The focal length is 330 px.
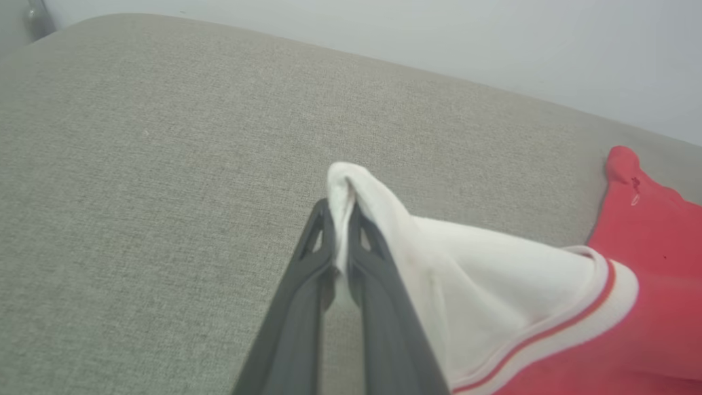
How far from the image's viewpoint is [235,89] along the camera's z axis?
30.3cm

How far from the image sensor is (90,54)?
1.028 ft

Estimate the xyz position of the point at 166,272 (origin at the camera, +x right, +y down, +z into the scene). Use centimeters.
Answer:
(-9.9, 4.0, 18.2)

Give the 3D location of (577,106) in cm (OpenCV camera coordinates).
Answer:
(45.2, -18.1, 63.9)

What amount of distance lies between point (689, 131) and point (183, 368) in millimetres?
957

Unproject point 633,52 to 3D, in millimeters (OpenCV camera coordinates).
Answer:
(507, -260, 557)

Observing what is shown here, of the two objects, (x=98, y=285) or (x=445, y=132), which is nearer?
(x=98, y=285)

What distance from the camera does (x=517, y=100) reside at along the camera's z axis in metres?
0.41

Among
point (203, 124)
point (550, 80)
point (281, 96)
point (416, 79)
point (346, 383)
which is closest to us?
point (346, 383)

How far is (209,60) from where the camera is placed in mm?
336

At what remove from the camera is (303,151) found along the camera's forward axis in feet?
0.85

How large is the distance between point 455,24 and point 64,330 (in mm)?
623

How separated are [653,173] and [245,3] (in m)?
0.64

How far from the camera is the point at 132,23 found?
391 mm

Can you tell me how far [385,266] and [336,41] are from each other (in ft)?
1.97

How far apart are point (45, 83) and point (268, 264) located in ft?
0.86

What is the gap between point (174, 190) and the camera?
0.705ft

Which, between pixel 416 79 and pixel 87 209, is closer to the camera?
pixel 87 209

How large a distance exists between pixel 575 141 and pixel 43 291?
18.17 inches

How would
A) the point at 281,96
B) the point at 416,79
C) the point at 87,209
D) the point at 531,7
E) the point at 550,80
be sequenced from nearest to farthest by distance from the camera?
1. the point at 87,209
2. the point at 281,96
3. the point at 416,79
4. the point at 531,7
5. the point at 550,80

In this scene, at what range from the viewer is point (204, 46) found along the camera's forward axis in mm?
360

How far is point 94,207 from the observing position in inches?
7.79

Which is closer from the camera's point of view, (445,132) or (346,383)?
(346,383)
